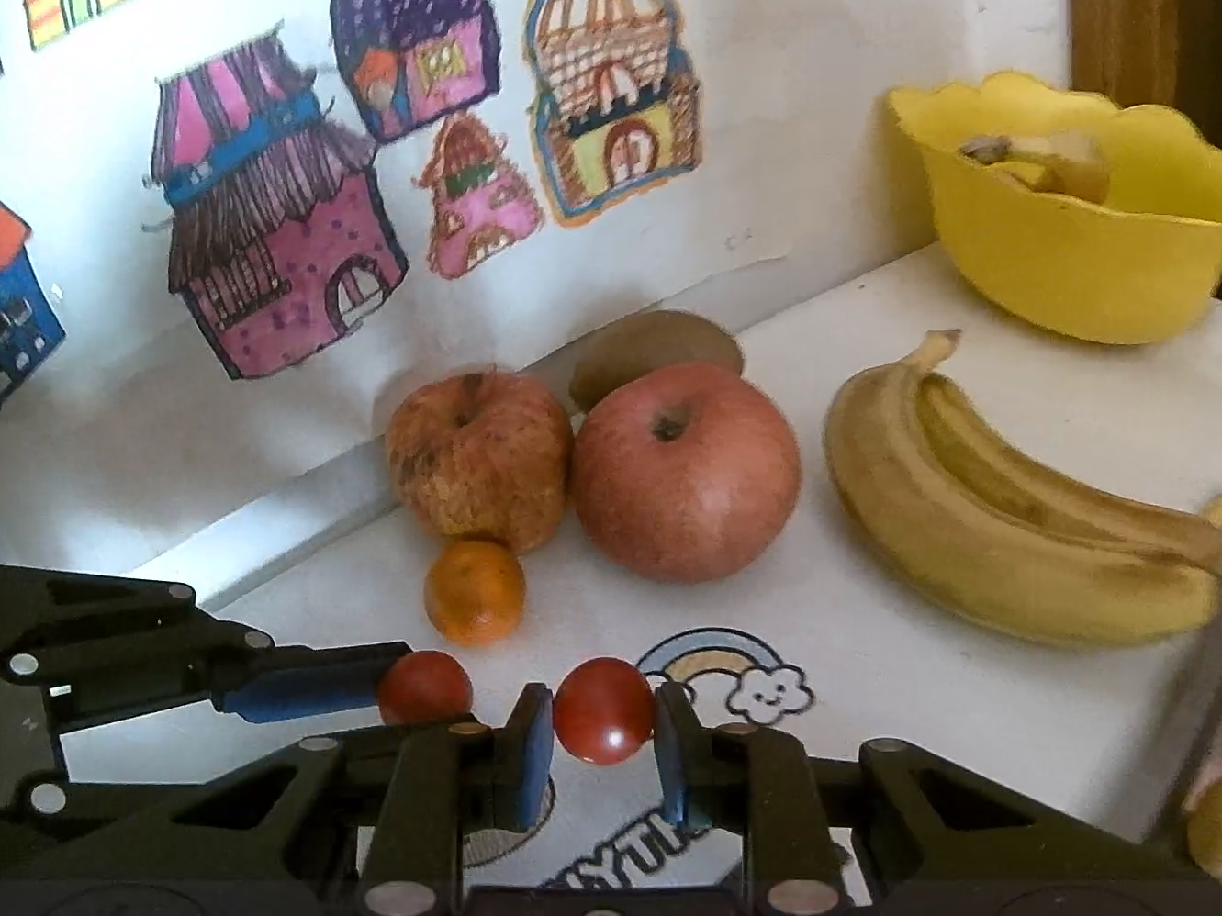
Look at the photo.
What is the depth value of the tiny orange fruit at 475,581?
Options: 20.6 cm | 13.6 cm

20.6 cm

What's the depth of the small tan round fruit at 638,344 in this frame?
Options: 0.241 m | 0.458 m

0.241 m

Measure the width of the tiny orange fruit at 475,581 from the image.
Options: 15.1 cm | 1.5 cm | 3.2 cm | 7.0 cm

3.2 cm

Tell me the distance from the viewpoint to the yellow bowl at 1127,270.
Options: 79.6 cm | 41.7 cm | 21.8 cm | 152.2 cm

21.8 cm

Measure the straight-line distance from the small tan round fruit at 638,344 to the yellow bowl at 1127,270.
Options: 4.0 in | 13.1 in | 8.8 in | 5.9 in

8.8 in

